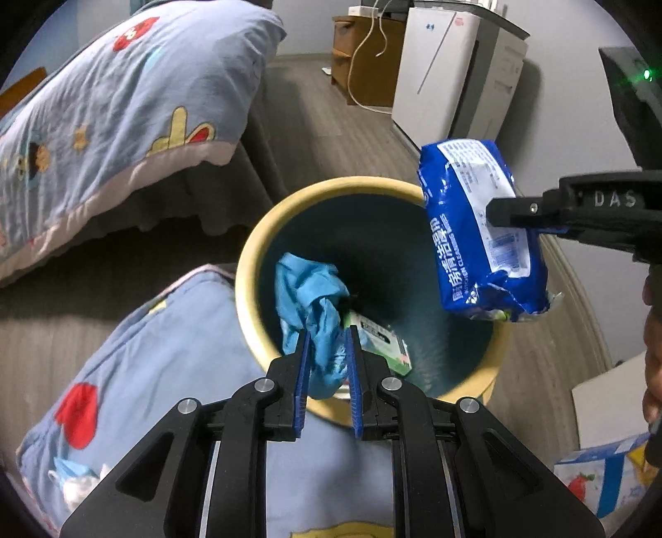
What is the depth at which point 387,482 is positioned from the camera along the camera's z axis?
0.141 m

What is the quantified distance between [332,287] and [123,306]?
0.586 metres

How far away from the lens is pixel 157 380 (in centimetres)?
17.1

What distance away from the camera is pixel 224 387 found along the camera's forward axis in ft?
0.575

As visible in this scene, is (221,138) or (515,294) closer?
(515,294)

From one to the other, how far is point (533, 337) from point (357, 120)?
103.6 centimetres

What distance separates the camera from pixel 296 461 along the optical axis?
0.150 meters

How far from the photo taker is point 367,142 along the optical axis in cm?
84.9

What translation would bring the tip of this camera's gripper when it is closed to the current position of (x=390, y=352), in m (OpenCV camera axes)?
(0.093, 0.088, 0.244)

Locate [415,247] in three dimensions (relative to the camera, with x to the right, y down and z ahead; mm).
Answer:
(113, -35, 329)

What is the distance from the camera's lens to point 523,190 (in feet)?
2.080

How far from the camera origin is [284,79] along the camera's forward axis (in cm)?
140.1

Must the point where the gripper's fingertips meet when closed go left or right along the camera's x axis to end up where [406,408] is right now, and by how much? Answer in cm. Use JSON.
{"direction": "right", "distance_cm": 2.2}

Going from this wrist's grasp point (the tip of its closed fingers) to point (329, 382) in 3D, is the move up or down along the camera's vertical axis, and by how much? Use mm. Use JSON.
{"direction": "down", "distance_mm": 18}

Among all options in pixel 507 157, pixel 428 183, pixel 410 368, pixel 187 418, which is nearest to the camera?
pixel 187 418

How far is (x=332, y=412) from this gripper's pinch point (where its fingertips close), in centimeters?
5.9

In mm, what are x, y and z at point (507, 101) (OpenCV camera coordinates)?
(536, -523, 500)

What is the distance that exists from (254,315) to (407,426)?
0.150m

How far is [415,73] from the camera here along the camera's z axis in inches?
24.56

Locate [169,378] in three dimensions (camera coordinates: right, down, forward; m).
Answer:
(-0.139, 0.090, 0.174)

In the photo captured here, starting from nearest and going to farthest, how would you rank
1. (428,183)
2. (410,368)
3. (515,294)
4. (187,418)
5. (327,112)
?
(187,418) → (515,294) → (428,183) → (410,368) → (327,112)

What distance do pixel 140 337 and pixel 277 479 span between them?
17.5 cm

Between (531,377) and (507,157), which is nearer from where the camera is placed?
(531,377)

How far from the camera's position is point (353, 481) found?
0.466ft

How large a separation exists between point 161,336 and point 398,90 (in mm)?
1045

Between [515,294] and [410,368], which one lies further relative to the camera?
[410,368]

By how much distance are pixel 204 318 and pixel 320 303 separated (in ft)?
0.469
